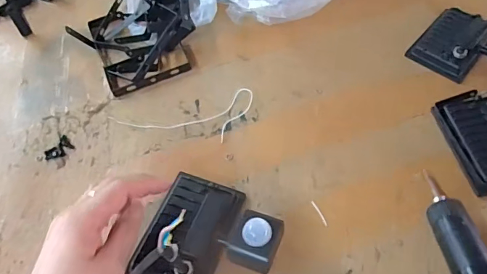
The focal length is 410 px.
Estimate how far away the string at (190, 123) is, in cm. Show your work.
Edges: (111, 120), (252, 90)
Physical span: about 16.4 cm
Apparent span = sqrt((252 - 111)^2 + (120 - 90)^2) = 144 px
Distance from the camera = focal length * physical span / apparent span = 410 * 16.4 / 144 = 46.7 cm
